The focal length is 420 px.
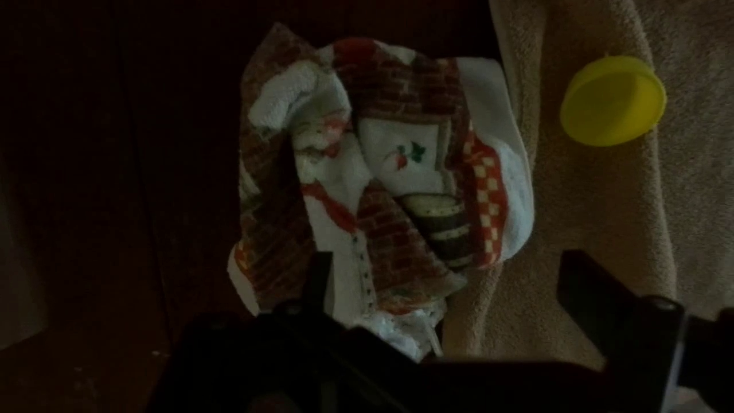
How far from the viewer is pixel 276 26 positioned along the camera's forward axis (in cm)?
21.6

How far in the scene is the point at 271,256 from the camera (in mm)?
222

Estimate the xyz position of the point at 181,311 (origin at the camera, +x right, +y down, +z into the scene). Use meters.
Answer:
(-0.136, 0.074, 0.303)

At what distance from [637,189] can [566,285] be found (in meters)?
0.236

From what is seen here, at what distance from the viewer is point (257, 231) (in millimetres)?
214

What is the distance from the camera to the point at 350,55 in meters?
0.221

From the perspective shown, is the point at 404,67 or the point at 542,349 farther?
the point at 542,349

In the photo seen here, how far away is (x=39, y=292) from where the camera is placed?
0.265 meters

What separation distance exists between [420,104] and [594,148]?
0.173 metres

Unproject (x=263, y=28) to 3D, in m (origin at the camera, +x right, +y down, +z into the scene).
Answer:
(-0.059, -0.100, 0.232)

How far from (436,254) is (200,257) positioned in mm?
166

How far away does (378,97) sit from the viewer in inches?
9.08

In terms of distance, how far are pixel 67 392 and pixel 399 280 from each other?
276 mm

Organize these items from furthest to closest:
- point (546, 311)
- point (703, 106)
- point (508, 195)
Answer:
point (546, 311)
point (703, 106)
point (508, 195)

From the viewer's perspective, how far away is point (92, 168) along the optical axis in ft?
0.792

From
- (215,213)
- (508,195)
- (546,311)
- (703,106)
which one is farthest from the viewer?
(546,311)

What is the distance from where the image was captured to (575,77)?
284 mm

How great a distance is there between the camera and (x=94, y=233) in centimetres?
26.0

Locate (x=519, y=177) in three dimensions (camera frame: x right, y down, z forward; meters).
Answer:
(0.089, -0.019, 0.250)

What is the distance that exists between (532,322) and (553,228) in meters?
0.108

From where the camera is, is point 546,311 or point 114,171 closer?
point 114,171

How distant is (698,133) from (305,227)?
0.351 meters

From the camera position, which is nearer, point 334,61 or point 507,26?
point 334,61
